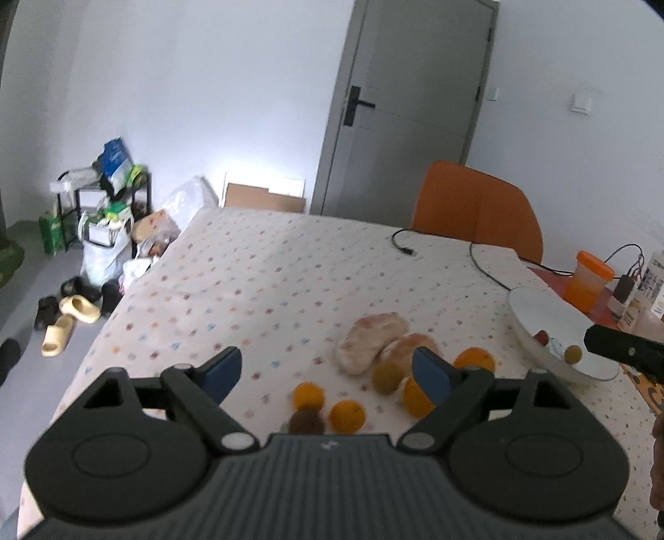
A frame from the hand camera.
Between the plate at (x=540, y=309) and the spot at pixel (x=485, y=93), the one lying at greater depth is the spot at pixel (x=485, y=93).
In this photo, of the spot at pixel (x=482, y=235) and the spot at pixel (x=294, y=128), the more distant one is the spot at pixel (x=294, y=128).
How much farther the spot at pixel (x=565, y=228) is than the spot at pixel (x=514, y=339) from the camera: 62.9 cm.
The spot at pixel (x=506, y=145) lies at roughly 133.3 cm from the camera.
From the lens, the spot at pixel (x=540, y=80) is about 100.3 cm away.
